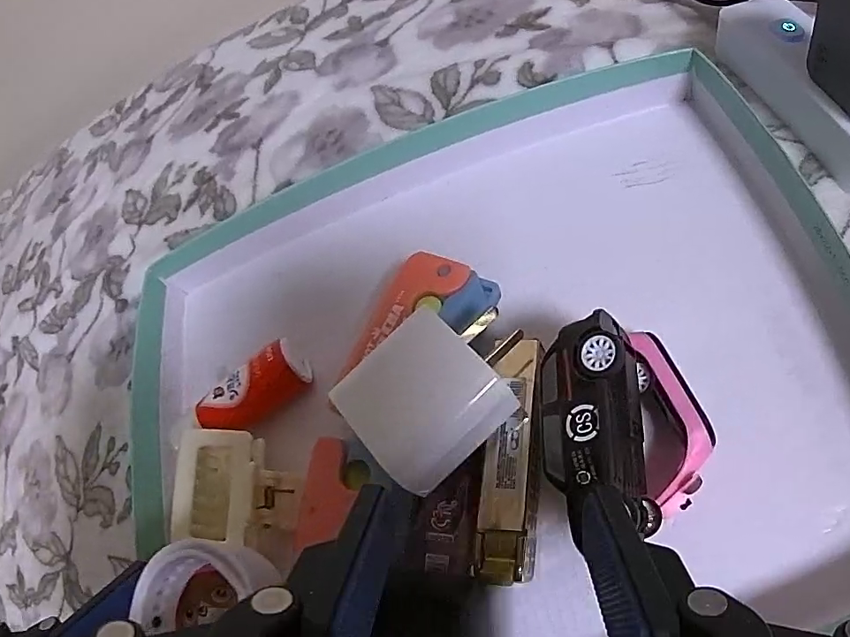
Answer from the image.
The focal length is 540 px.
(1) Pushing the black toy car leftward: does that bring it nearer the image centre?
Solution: yes
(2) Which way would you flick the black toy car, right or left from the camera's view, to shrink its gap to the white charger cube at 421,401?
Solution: left
